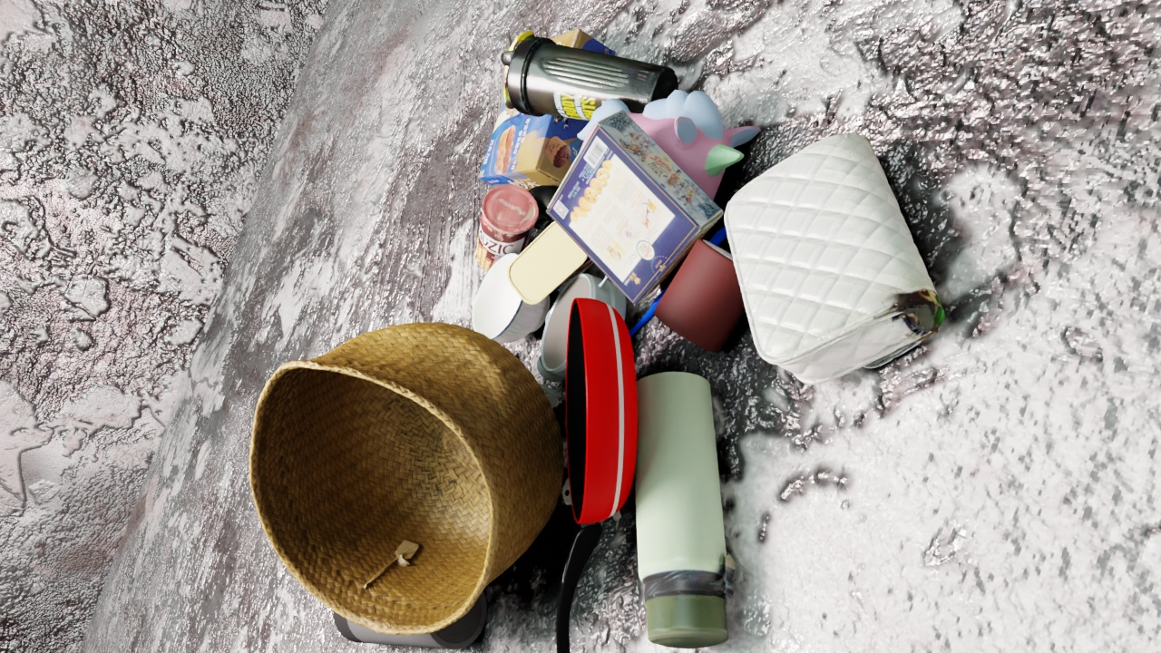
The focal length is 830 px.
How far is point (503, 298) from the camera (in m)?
1.035
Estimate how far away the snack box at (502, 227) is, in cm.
109.3
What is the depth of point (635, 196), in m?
0.822
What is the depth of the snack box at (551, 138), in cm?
115.5
